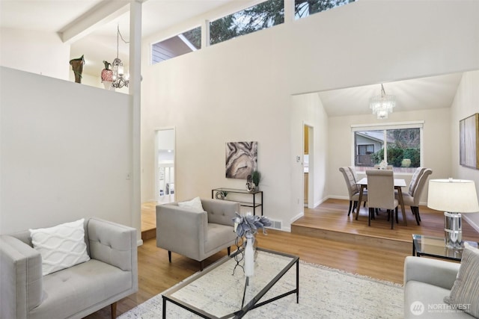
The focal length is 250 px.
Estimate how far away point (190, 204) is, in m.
3.502
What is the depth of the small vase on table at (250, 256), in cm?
204.1
